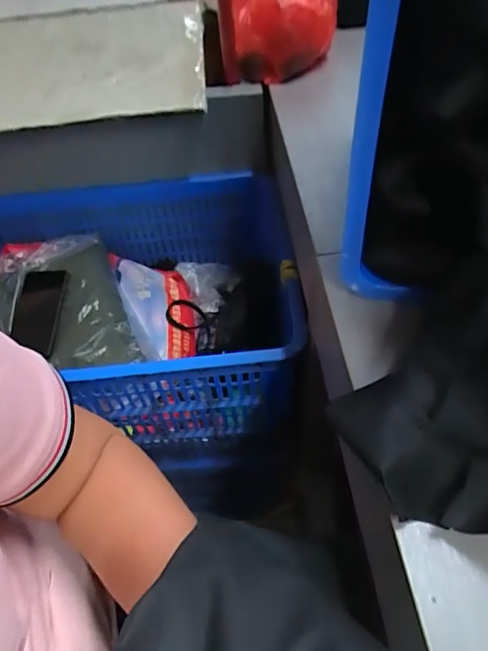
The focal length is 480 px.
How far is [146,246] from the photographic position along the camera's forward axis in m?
0.915

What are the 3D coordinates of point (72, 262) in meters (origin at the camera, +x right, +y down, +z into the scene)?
(-0.301, -0.111, 0.838)

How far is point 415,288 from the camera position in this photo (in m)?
0.429

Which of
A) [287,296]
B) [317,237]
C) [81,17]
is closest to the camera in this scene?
[317,237]

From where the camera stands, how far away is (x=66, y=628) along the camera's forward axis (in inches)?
12.18

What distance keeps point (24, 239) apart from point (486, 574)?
34.15 inches

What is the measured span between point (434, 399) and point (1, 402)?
276 mm

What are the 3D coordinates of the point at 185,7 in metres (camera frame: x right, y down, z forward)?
(-0.110, -0.599, 0.898)

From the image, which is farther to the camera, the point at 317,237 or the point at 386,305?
the point at 317,237

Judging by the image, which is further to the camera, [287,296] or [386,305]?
[287,296]

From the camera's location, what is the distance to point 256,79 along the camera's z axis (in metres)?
0.782

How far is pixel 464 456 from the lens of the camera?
0.325 m

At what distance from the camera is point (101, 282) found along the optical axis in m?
0.838

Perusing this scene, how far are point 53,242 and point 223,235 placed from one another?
308 millimetres

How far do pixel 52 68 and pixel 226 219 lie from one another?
397 mm

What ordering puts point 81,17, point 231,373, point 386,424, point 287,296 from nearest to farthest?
1. point 386,424
2. point 231,373
3. point 287,296
4. point 81,17

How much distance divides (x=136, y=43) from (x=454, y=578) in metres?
0.906

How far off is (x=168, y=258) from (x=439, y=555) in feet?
2.423

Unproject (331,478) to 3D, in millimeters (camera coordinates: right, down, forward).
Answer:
(147, 259, 801)

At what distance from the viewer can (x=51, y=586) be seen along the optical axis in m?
0.325

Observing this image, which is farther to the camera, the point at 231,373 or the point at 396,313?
the point at 231,373

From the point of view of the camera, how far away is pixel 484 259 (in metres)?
0.365

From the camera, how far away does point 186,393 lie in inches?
26.74
